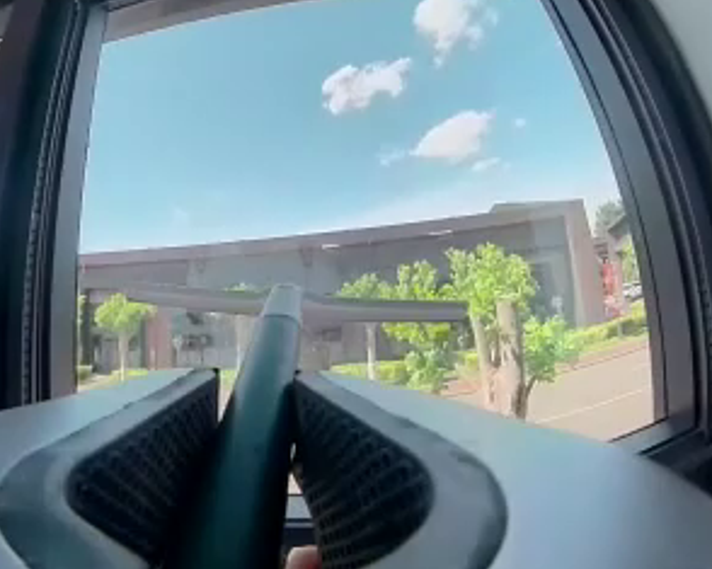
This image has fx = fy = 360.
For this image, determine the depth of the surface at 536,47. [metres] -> approx. 0.471 m
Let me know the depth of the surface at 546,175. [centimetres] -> approx. 46.9 cm
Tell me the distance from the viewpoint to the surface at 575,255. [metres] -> approx. 0.470 m
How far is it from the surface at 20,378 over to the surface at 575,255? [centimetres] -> approx. 69.6 cm
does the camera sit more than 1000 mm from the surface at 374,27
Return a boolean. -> false
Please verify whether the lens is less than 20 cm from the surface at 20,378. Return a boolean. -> false
